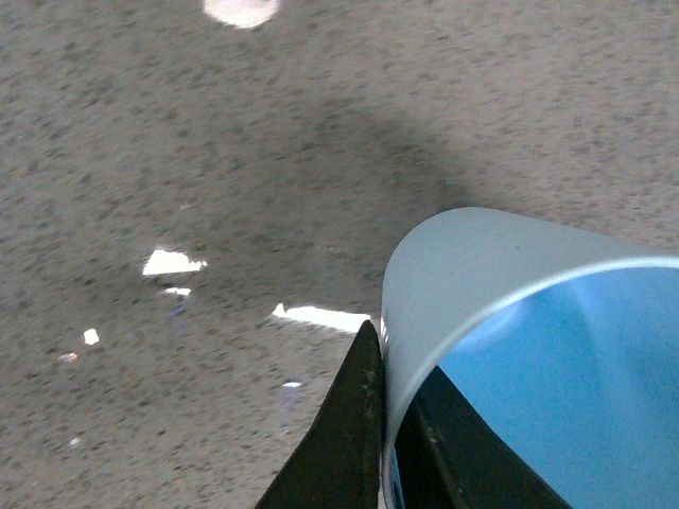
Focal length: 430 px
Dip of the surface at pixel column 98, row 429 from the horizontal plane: 0 deg
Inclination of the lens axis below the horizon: 73 deg
